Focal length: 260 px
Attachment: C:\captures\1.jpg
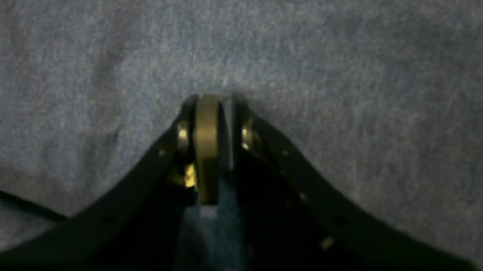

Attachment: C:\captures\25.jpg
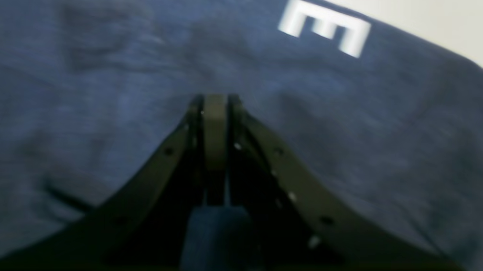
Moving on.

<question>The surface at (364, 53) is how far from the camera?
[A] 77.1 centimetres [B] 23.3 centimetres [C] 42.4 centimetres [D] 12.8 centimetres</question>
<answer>D</answer>
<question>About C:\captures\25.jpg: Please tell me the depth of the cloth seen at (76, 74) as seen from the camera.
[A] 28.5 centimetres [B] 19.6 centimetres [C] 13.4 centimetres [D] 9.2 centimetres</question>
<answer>C</answer>
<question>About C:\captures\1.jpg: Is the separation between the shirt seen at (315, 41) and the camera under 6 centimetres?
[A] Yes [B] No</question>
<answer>B</answer>
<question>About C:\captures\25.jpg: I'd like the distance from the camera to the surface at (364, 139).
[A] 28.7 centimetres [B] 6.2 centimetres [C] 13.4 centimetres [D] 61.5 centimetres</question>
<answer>C</answer>
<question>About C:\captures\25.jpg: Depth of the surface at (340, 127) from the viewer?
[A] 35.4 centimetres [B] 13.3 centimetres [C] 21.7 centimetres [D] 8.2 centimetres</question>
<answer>B</answer>
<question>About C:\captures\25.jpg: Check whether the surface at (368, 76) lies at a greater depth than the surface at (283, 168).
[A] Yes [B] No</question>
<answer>A</answer>
